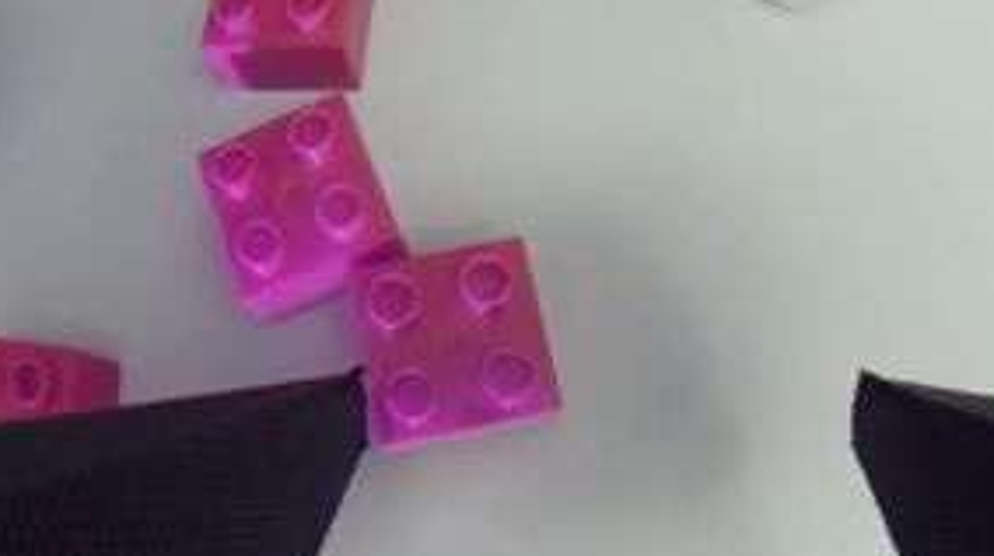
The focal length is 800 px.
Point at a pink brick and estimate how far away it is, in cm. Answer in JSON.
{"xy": [460, 368], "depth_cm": 12.8}
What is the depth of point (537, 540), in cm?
13.7
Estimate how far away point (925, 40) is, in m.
0.185
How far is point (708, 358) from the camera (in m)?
0.152
